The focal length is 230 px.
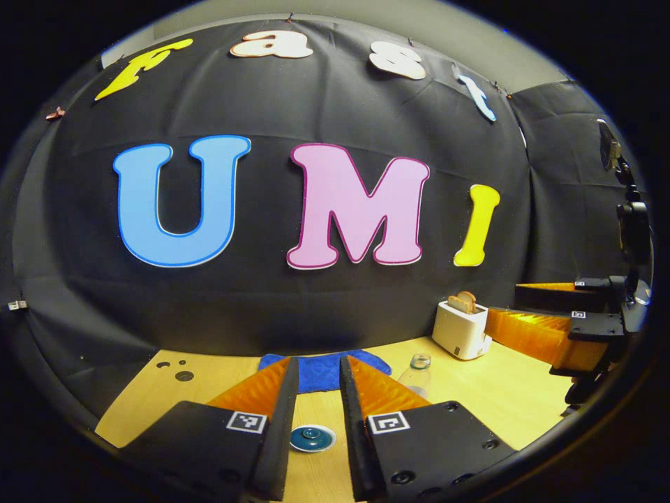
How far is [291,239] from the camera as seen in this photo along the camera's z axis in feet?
1.496

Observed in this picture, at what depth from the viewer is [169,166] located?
13.01 inches

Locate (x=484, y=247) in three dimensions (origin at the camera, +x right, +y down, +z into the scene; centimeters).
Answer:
(48.5, -1.5, 60.0)

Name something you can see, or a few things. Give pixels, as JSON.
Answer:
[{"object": "desk", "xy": [495, 391]}, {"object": "teacup lid", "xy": [313, 439]}]

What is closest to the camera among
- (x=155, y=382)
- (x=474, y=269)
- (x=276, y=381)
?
(x=276, y=381)

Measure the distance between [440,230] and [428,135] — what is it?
0.300m

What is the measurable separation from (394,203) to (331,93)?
1.165ft

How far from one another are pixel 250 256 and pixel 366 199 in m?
0.285

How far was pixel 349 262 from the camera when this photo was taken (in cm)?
50.3

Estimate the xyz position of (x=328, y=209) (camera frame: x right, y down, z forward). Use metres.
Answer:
(-0.013, -0.101, 0.459)

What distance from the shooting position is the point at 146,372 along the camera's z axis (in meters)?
0.355

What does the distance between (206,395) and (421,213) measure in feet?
2.419

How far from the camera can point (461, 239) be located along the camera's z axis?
0.570 meters

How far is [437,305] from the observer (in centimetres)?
63.0

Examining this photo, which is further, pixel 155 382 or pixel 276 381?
pixel 155 382

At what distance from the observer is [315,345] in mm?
565

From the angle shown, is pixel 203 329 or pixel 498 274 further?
pixel 498 274

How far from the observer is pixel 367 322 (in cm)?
57.8
